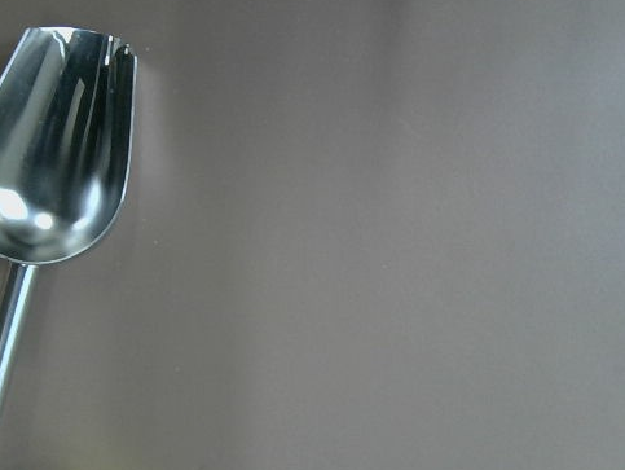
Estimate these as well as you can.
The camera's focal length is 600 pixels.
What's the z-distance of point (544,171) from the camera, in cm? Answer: Depth: 37.2 centimeters.
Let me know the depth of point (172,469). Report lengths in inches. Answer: Looks like 15.3 inches.
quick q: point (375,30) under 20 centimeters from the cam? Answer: No.
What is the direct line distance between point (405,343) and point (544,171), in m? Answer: Around 0.136 meters.
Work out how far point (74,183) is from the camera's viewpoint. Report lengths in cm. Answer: About 34.2 centimeters.
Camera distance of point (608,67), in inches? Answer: Estimated at 14.5 inches.
